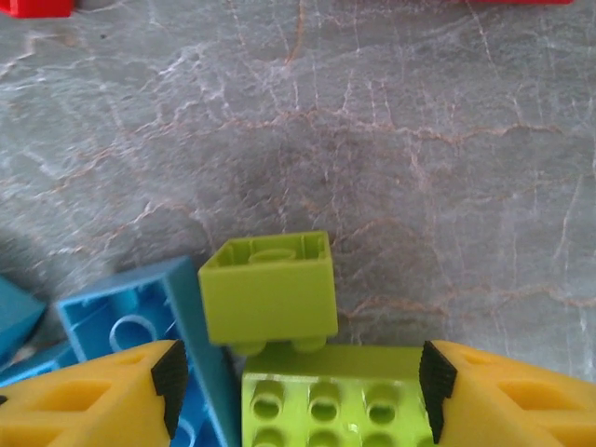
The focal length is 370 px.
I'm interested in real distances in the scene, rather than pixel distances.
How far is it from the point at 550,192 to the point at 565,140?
0.02 m

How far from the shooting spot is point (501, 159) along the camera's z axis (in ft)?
0.36

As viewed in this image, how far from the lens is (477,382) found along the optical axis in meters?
0.07

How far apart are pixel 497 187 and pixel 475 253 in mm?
21

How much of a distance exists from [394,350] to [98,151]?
113 mm

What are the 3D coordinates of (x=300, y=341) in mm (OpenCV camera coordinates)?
(0, 30, 91)

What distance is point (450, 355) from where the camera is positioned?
0.08m

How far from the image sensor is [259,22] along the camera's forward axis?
10.4 centimetres

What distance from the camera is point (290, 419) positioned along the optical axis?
0.11 meters

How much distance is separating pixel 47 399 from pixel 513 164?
5.03 inches

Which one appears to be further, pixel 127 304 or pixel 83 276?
pixel 83 276

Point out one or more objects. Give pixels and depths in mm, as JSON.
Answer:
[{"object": "blue brick", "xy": [140, 326], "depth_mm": 103}, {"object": "small upturned lime brick", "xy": [270, 289], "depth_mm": 85}, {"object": "long lime brick", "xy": [326, 400], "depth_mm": 101}]

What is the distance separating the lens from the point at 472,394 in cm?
6.7

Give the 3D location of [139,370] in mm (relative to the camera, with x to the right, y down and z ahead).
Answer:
(-33, 30, 73)

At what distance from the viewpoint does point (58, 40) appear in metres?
0.11

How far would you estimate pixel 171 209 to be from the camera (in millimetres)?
115
